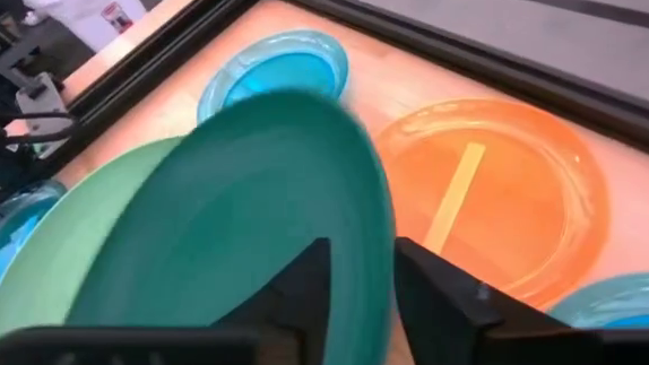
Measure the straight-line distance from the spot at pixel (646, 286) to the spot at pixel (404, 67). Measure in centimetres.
23.0 centimetres

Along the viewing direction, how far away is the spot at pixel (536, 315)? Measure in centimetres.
6.1 centimetres

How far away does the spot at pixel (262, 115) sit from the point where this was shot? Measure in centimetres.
19.3 centimetres

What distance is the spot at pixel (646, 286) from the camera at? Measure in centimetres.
18.3 centimetres

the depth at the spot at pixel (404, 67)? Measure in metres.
0.326 metres

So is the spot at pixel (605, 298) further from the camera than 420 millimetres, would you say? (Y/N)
N

